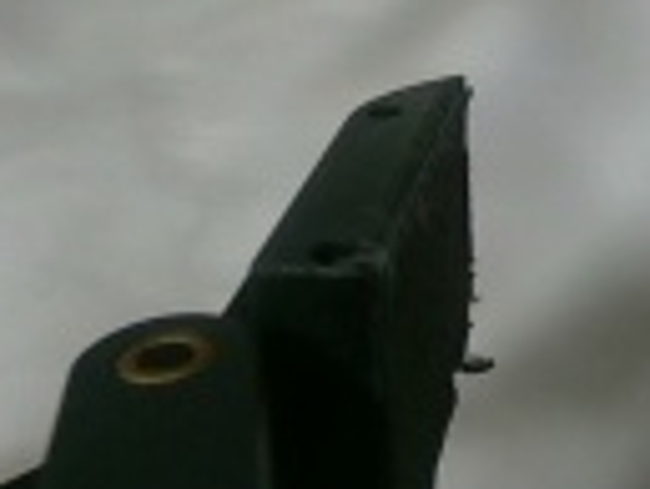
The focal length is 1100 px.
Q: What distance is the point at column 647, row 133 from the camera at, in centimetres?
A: Around 17.8 centimetres.
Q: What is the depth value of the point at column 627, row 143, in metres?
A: Around 0.179 metres.
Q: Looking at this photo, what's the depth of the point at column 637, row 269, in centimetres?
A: Around 16.9 centimetres.
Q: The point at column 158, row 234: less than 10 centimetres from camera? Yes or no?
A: No.
